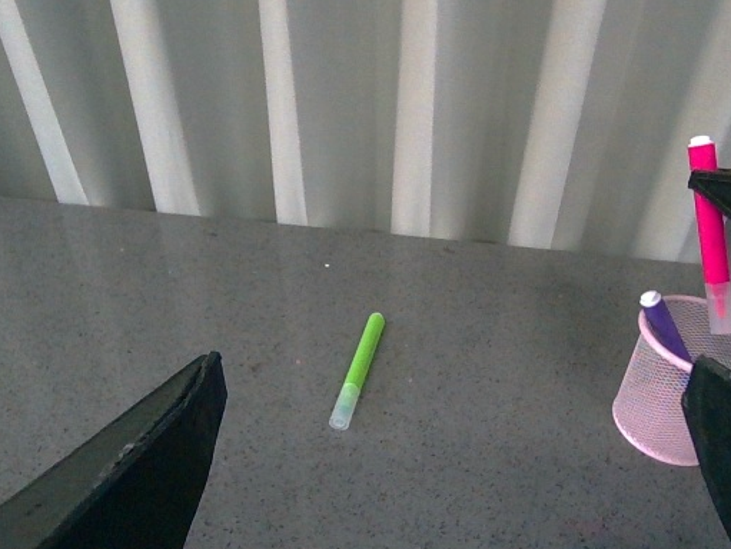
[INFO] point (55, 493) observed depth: 2.7 in
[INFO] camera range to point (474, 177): 26.2 in
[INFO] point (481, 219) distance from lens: 28.0 in
